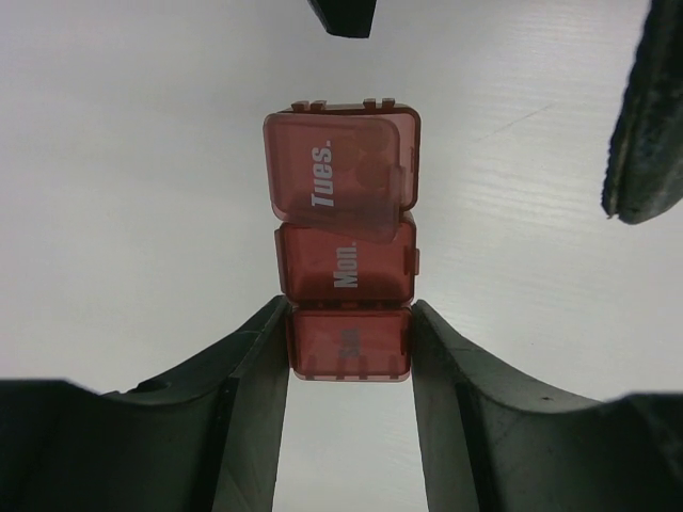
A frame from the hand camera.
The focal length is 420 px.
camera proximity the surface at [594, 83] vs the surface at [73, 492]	the surface at [73, 492]
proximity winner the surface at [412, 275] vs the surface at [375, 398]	the surface at [412, 275]
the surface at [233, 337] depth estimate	4 in
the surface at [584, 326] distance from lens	10 in
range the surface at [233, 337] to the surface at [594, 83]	9 in
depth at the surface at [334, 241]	5 in
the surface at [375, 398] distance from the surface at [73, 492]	11 in
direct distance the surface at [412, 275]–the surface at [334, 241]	1 in
